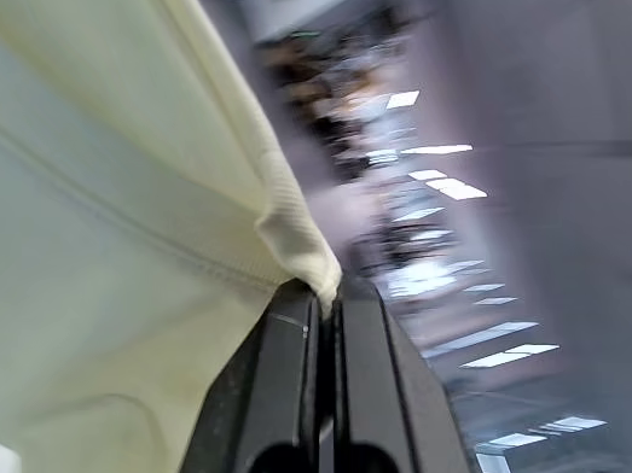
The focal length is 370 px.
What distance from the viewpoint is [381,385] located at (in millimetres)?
60

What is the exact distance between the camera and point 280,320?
7.0cm

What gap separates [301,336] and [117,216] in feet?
0.224

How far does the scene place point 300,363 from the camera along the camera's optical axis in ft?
0.208

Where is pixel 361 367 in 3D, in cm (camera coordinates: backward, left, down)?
(-6.2, -0.8, 2.3)

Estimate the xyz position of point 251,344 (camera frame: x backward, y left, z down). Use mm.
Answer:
(-66, 12, 20)

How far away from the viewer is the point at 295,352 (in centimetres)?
6.5

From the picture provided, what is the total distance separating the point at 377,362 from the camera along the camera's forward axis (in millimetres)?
63

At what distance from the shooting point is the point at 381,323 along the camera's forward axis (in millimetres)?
70

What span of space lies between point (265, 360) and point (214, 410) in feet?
0.036

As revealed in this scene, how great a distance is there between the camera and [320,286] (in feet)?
0.255

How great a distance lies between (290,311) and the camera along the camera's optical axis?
0.236 feet

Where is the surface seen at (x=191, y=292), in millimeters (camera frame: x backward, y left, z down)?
(-102, 34, 16)

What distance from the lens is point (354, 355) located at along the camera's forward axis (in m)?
0.064
